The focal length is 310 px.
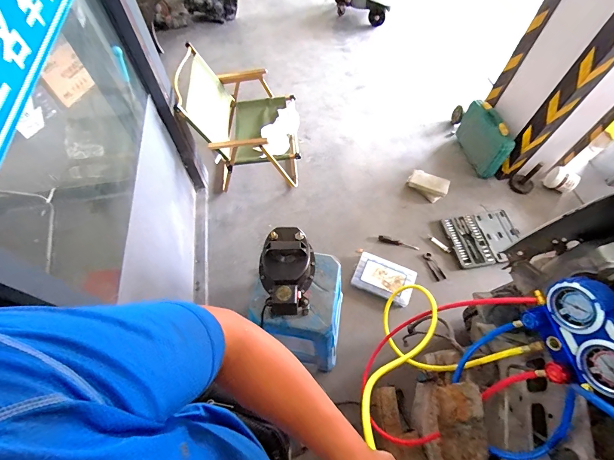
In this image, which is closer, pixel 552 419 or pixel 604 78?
pixel 552 419

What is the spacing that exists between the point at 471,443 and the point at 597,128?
6.262 feet

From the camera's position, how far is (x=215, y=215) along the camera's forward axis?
5.657ft

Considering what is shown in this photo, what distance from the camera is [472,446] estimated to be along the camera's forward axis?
1.771ft

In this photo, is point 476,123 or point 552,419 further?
point 476,123

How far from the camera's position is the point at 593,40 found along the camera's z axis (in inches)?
50.15

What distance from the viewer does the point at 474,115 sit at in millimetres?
1859

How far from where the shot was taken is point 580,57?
1335mm

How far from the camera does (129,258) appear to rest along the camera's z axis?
3.097 ft

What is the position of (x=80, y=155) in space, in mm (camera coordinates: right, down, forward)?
(-1239, -406, 1690)

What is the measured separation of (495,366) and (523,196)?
1550 mm

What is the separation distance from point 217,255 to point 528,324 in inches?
53.27

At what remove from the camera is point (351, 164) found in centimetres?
195.5

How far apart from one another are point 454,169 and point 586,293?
1774mm

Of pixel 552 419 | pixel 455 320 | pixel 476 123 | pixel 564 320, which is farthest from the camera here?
pixel 476 123

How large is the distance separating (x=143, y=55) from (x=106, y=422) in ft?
4.55

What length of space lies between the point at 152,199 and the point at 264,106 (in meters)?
0.99

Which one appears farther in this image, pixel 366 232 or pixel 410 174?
pixel 410 174

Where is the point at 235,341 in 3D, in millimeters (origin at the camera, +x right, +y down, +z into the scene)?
(-74, 115, 319)

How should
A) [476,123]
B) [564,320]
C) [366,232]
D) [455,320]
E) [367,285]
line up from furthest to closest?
1. [476,123]
2. [366,232]
3. [367,285]
4. [455,320]
5. [564,320]

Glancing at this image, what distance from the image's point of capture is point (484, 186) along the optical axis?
1.98 m

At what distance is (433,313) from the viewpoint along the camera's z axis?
32.71 inches

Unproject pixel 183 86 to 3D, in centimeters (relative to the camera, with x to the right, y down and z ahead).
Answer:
(-64.1, -74.7, 160.5)
